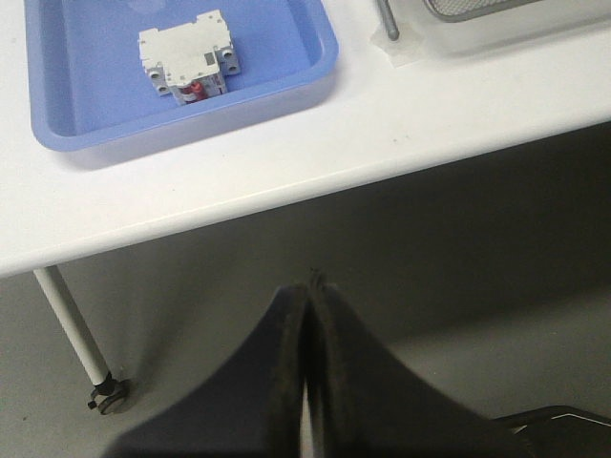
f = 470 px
From the camera's point of view, which is nearer: pixel <398, 224> or the white block @ <186, 62>? Format: JSON
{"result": "white block @ <186, 62>"}
Is the camera more than 60 cm away from pixel <433, 383>? Format: JSON
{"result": true}
Find the distance between pixel <399, 38> and the camera. Use cm. No need to be exact. Format: JSON
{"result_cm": 43}
Would you say pixel <560, 263> lies more than 280 cm from where the camera is? Format: JSON
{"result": false}
Check whether the distance from the camera to pixel <376, 92> is below 70 cm. Format: JSON
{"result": true}
What depth would a depth sensor at the camera report for pixel <431, 404> (cm)? No need to be exact. Format: JSON
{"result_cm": 7}
distance from camera to pixel <7, 341> (cm)? No need to be exact. Format: JSON
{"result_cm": 117}
How far does the white block @ <186, 62> sit from pixel <398, 224> (cm)? No need to be exact. Format: JSON
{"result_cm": 90}
